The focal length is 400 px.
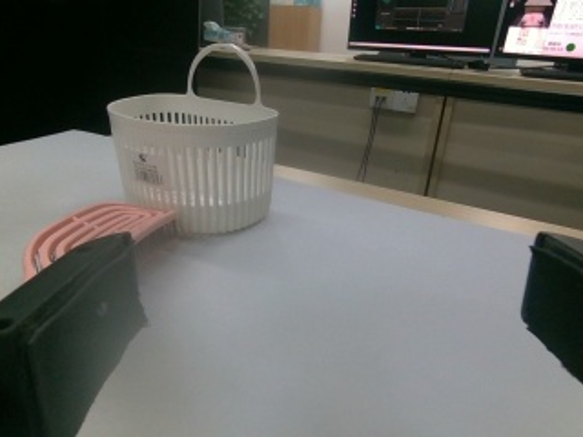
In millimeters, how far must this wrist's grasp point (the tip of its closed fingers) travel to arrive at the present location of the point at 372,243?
249

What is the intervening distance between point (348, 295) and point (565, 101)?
1260 mm

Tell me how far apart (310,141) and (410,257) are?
4.554ft

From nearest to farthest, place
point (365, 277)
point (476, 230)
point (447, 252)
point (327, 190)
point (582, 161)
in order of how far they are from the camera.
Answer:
point (365, 277)
point (447, 252)
point (476, 230)
point (327, 190)
point (582, 161)

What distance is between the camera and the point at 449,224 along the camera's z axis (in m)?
0.39

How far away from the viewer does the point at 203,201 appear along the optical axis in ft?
1.11

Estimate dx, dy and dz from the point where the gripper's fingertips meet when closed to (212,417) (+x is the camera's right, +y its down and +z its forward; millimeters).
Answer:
(-48, 90, 79)

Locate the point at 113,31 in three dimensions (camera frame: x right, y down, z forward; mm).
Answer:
(-624, -658, 1389)

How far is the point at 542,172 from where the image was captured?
1.30 metres

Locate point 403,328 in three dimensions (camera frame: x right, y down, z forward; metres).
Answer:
(0.072, 0.071, 0.253)

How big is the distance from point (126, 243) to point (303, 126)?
1630 mm

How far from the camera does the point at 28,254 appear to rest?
0.26 meters

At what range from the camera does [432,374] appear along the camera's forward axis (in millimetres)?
220

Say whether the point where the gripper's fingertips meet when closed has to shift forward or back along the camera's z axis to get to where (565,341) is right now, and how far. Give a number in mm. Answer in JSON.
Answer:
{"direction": "back", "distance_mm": 36}

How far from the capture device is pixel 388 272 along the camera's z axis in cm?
31.1

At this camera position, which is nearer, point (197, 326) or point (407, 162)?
point (197, 326)

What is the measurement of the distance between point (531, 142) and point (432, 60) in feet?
1.66

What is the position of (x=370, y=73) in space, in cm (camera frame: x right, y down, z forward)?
(28.8, -52.6, 143.2)

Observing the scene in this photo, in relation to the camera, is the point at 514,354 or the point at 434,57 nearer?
the point at 514,354

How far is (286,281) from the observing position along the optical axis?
297mm

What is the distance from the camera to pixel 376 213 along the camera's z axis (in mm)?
408

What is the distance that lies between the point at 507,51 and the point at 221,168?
159.6 centimetres

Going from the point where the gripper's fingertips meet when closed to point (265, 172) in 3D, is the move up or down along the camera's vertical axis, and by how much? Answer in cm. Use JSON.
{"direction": "up", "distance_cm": 4.9}

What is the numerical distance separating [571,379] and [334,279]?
15.5 centimetres

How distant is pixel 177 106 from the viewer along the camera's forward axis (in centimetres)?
42.7

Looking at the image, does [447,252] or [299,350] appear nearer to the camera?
[299,350]

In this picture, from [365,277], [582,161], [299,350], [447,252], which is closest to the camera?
[299,350]
